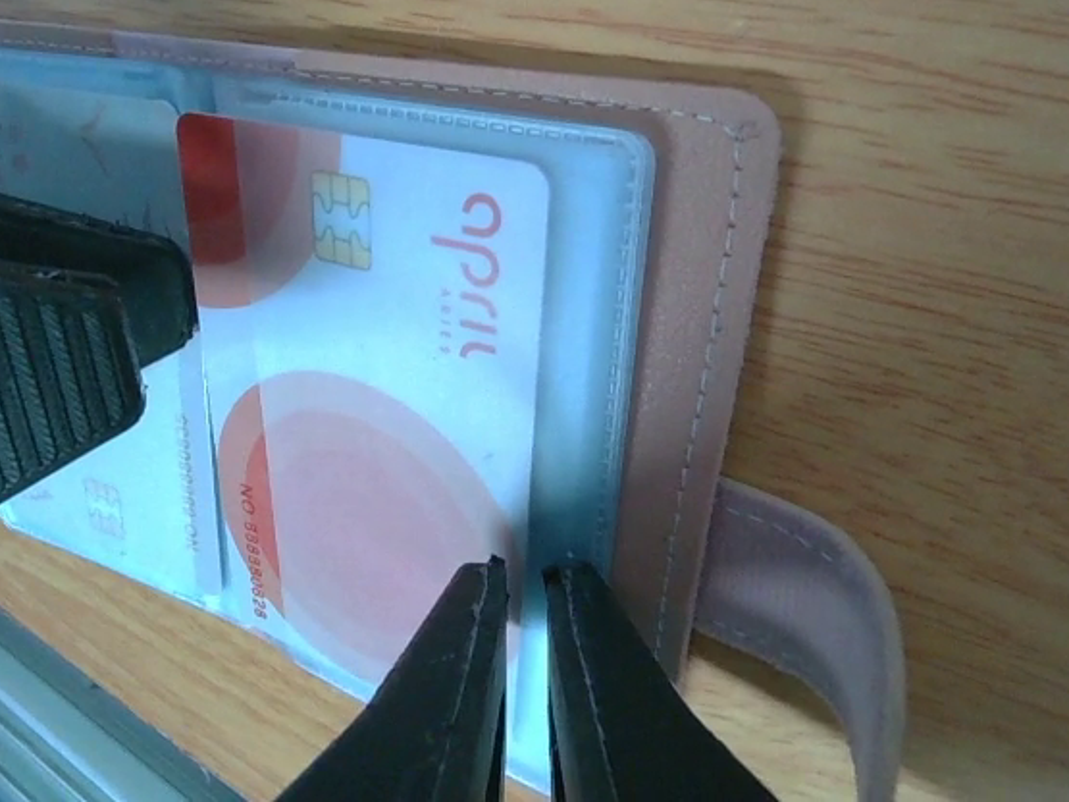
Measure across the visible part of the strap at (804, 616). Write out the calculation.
Actual span ≈ 3.0 cm
Opposite edges: (712, 517), (904, 723)
Span in pixels = sqrt((904 - 712)^2 + (723 - 517)^2) = 282 px
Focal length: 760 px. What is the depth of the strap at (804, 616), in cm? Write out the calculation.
Distance from the camera = focal length * actual span / span in pixels = 760 * 3.0 / 282 = 8.1 cm
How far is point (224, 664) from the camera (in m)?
0.16
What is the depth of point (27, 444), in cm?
7.5
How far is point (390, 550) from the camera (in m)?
0.11
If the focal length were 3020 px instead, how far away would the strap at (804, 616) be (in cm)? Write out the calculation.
Distance from the camera = focal length * actual span / span in pixels = 3020 * 3.0 / 282 = 32.1 cm
